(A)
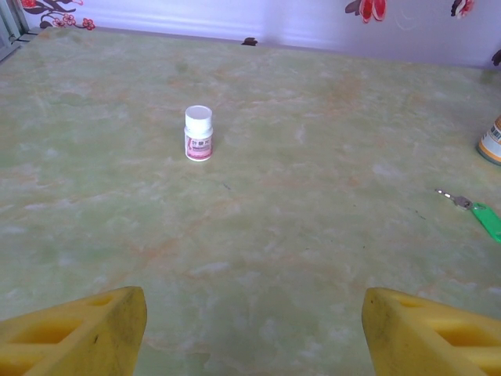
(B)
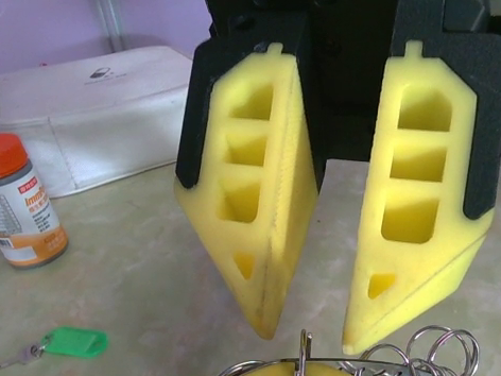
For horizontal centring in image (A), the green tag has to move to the left.
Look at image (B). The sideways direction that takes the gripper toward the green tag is left.
